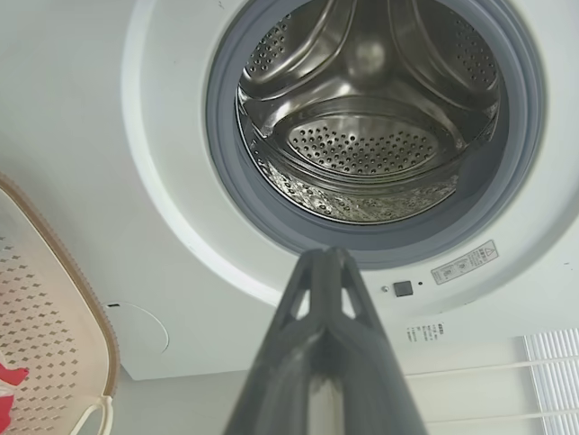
The camera sees the spot at [184, 73] at a depth of 18.2 inches.
The camera sees the spot at [204, 57] at a depth of 17.8 inches.
The camera sees the spot at [257, 0] at a depth of 16.4 inches.
The camera sees the spot at [240, 198] at a depth of 20.7 inches.
